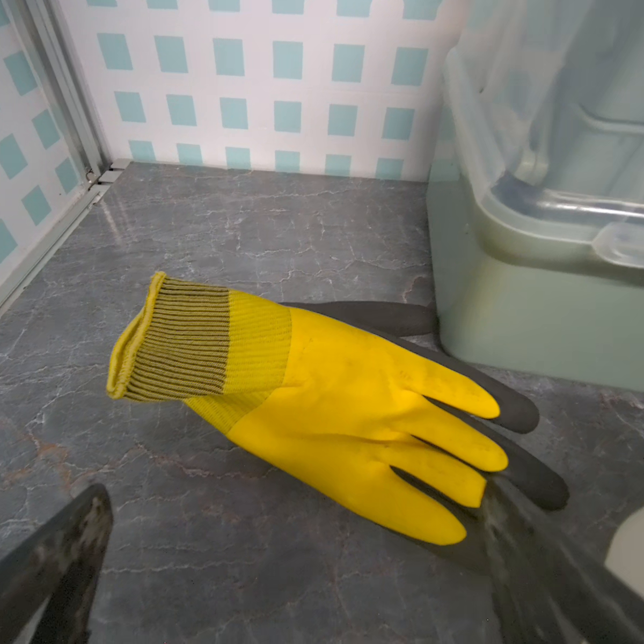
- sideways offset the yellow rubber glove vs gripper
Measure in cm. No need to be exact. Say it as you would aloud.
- One centimetre right.
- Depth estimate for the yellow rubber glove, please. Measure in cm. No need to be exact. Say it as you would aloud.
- Twenty centimetres.
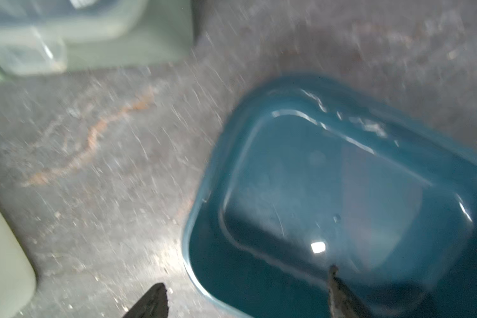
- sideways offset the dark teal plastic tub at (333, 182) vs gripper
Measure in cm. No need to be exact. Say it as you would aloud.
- Eight centimetres right.
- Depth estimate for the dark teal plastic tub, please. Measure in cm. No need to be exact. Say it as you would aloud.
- Twenty-one centimetres.
